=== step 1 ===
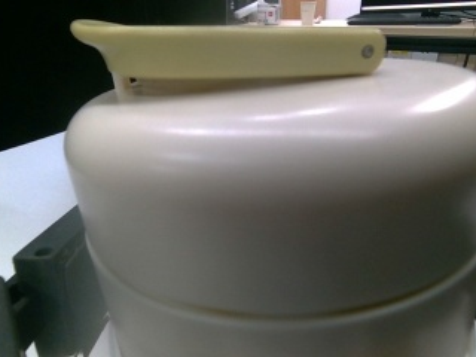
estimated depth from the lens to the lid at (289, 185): 4.1 cm
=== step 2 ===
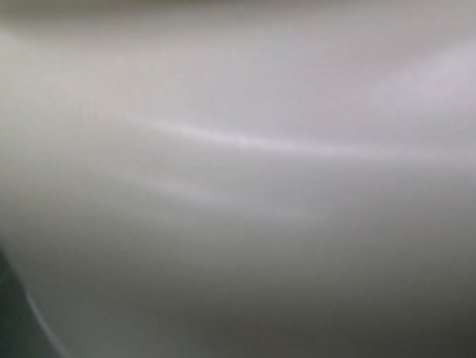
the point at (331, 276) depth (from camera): 3.9 cm
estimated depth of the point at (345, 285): 3.9 cm
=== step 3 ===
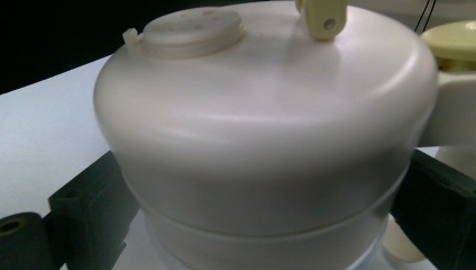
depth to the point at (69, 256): 6.2 cm
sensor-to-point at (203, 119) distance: 4.5 cm
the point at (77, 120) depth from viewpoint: 25.3 cm
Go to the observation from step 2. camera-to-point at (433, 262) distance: 3.8 cm
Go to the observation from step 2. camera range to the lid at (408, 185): 3.8 cm
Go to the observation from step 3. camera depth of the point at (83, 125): 24.4 cm
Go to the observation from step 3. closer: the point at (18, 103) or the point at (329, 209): the point at (329, 209)
